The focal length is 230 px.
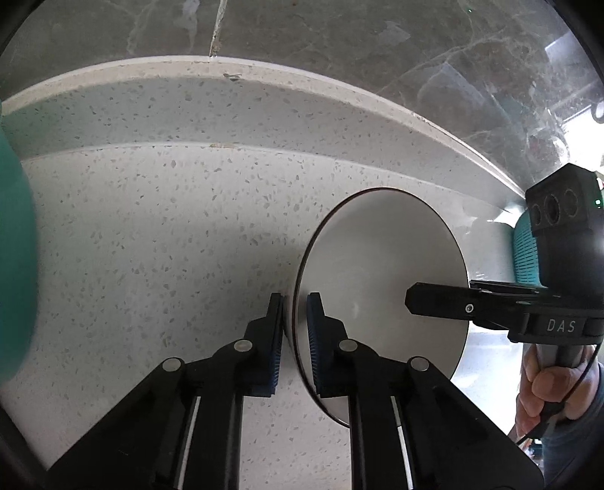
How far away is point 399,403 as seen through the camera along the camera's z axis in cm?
6.0

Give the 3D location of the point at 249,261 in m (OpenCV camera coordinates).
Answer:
(-0.032, 0.012, 0.162)

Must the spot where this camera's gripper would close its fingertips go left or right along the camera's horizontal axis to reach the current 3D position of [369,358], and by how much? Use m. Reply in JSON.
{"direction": "right", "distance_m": 0.025}

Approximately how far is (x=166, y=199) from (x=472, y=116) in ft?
0.823

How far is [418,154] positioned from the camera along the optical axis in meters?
0.190

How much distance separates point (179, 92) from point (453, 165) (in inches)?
10.29

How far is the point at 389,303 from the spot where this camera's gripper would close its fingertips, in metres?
0.073

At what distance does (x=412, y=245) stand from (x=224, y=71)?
163 millimetres

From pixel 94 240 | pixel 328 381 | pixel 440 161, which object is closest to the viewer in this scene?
pixel 328 381

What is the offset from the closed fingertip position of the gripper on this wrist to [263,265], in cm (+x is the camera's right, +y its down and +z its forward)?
(-2.2, -1.9, 3.5)

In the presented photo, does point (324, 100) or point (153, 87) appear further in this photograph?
point (324, 100)

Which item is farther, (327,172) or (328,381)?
(327,172)

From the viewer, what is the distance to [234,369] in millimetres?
65

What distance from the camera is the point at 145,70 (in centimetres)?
8.2

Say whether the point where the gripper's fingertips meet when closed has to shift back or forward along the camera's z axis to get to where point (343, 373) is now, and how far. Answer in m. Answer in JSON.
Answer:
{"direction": "back", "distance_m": 0.061}

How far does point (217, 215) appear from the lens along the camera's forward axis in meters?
0.160

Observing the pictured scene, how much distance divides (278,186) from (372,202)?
0.266ft

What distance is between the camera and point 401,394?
0.062 meters

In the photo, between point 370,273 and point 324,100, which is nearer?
point 324,100

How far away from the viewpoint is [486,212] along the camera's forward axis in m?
0.331

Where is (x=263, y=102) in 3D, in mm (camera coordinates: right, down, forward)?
(-20, -88, 127)

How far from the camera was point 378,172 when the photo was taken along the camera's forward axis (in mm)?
223

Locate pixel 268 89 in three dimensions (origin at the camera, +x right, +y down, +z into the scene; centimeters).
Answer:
(-1.6, -9.0, 11.6)

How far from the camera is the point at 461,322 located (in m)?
0.136

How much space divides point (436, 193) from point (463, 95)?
0.168 meters

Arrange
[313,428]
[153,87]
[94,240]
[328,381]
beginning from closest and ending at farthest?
[328,381] → [153,87] → [94,240] → [313,428]

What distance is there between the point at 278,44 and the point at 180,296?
0.535ft
